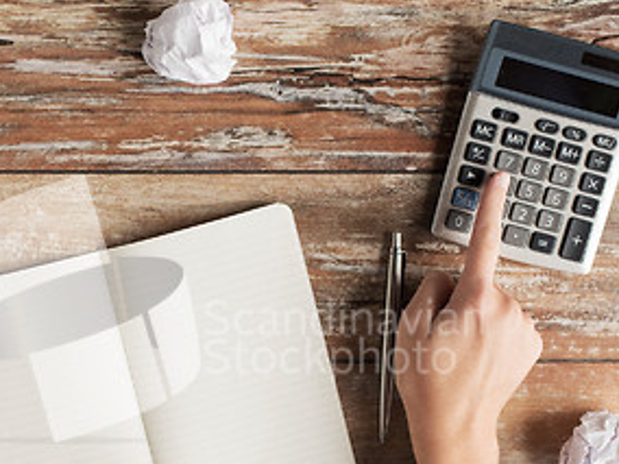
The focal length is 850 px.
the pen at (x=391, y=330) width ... 0.008 metres.
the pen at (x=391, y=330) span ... 0.135 metres.
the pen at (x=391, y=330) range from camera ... 0.557 metres.
